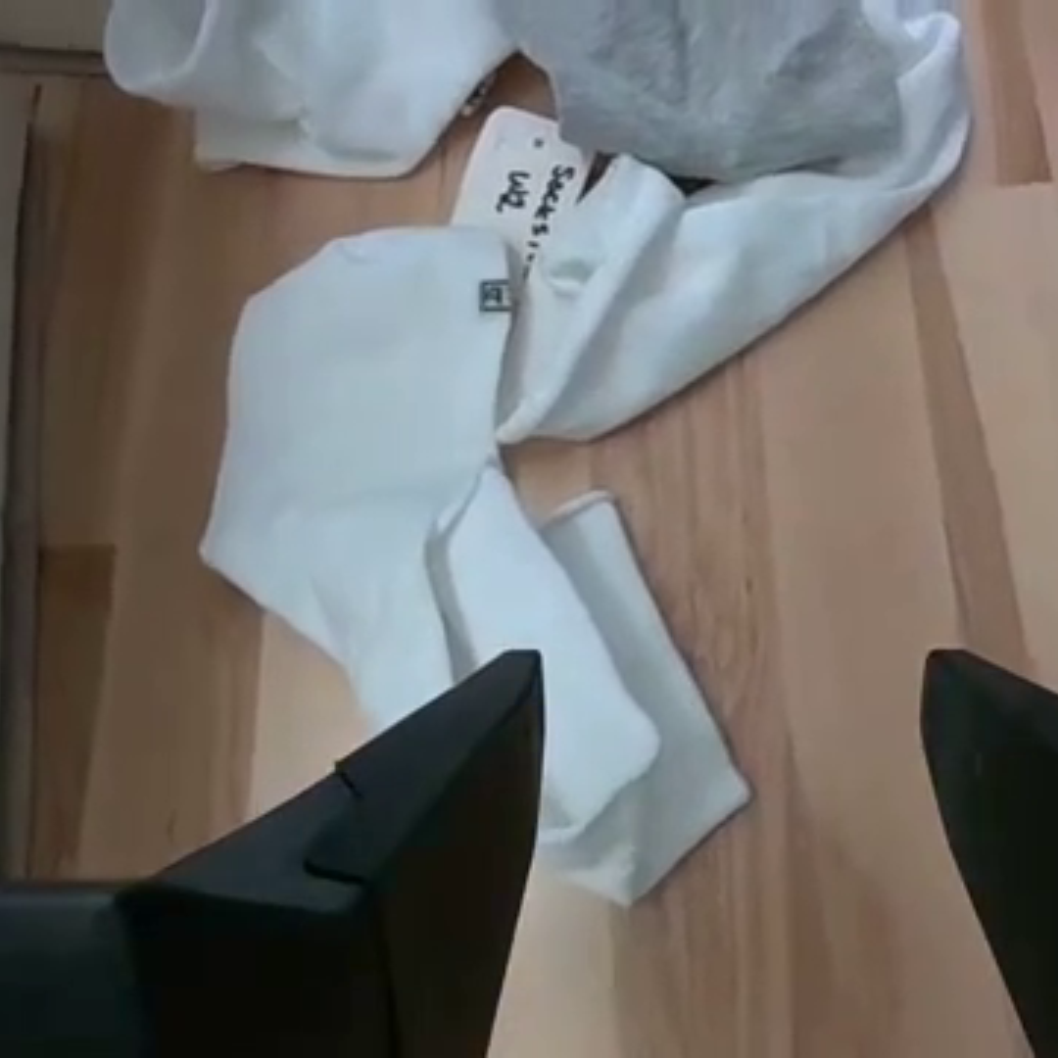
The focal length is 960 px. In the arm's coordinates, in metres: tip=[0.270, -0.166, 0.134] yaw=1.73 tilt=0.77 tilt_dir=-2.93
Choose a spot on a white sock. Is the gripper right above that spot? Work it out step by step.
White sock: pixel (383, 501)
Spot straight below the gripper: (710, 833)
Error right in the image ≈ -0.081 m
Error up in the image ≈ 0.080 m
Image right, in the arm's axes = (cos(yaw), sin(yaw)) = (cos(1.73), sin(1.73)) = (-0.159, 0.987)
Image up, in the arm's axes = (-sin(yaw), cos(yaw)) = (-0.987, -0.159)
Move = error right · image right + error up · image up = -0.081 · (-0.159, 0.987) + 0.080 · (-0.987, -0.159) = (-0.066, -0.093) m
Goal = tip + move = (0.270, -0.166) + (-0.066, -0.093) = (0.204, -0.259) m
Length of the move = √((-0.066)² + (-0.093)²) = 0.114 m
Lined up (within 0.02 m)? 0.114 ≥ 0.02, so no
